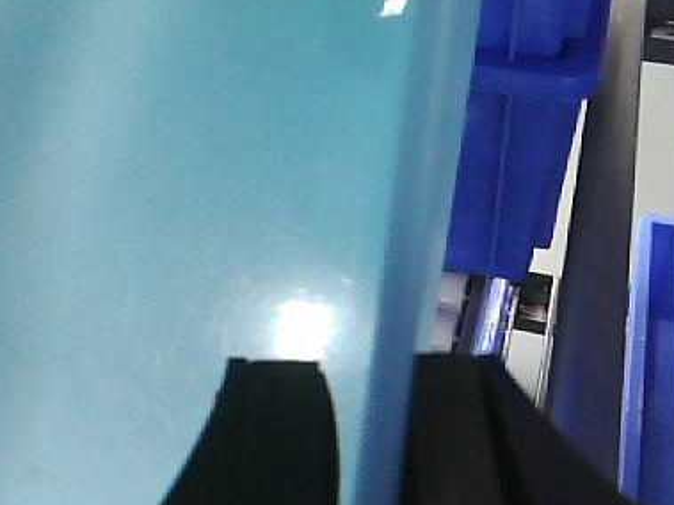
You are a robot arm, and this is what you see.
Can you tell how far the spot at pixel (601, 486) is from the camera? Tell me briefly.
Approximately 84 mm.
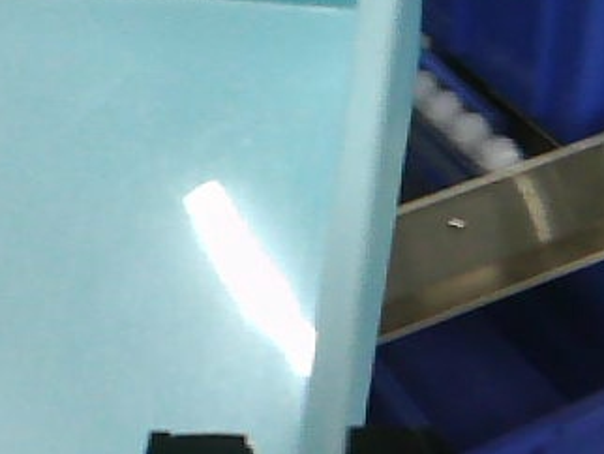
Can you tell how far the spot at pixel (79, 301) is from the camera? Tell me briefly.
Approximately 217 mm.
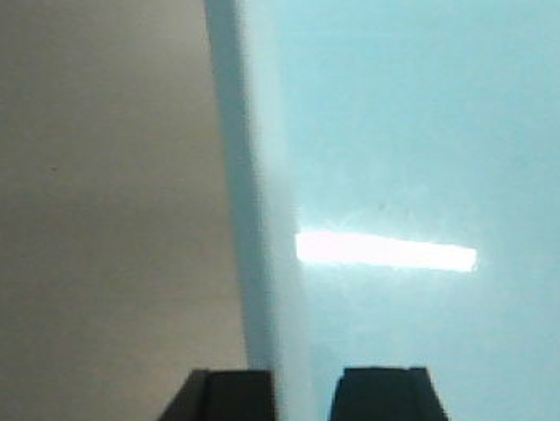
Can you tell how far the spot at pixel (506, 351) is from the camera? Tell me briefly.
Approximately 176 mm.
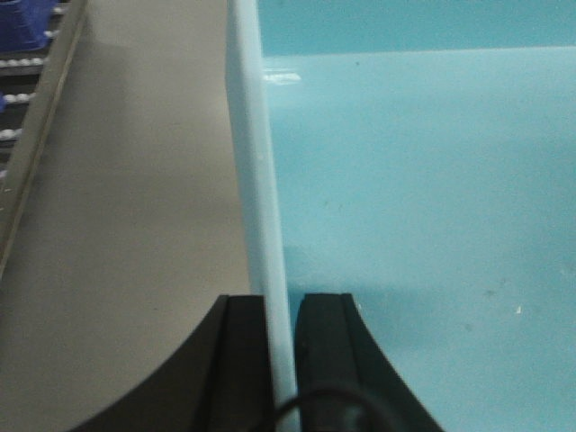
Can you tell how far the spot at pixel (345, 224) is from the camera? Tell me briefly.
Approximately 158 mm.
